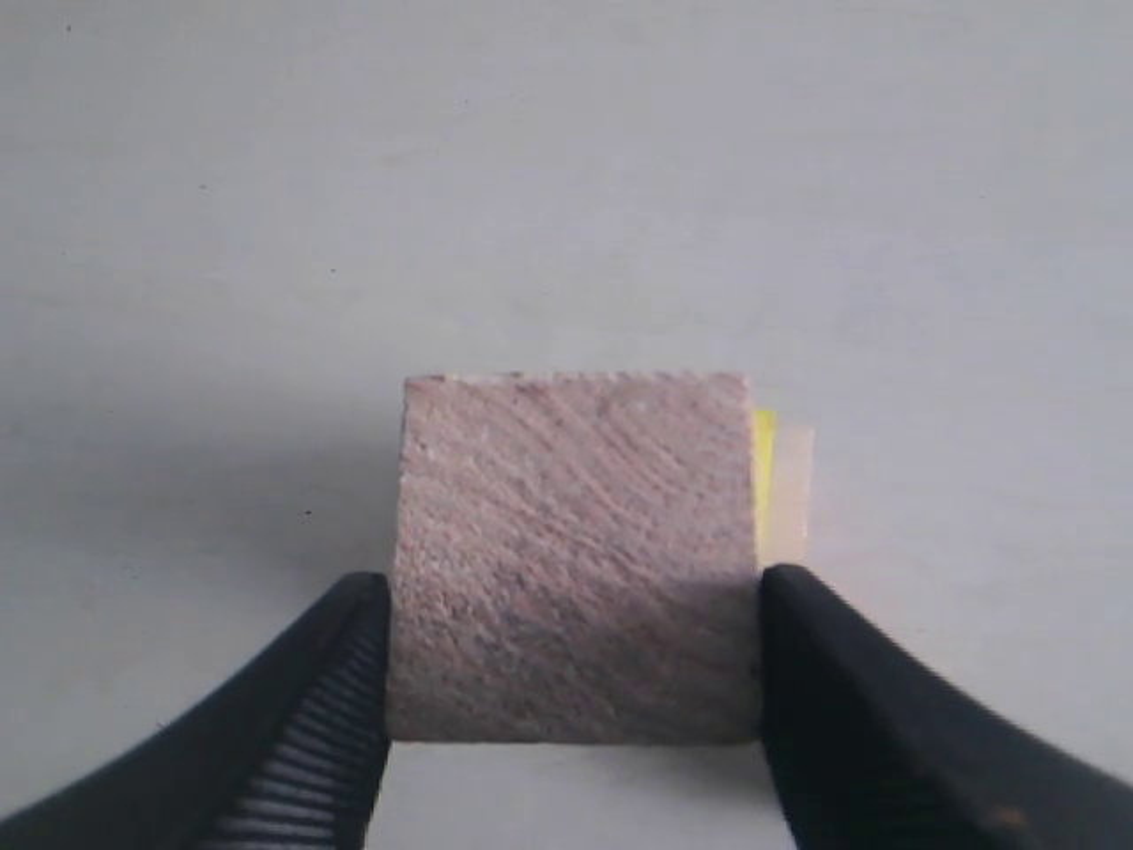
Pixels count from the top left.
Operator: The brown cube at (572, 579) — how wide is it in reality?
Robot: Around 5.0 centimetres across.
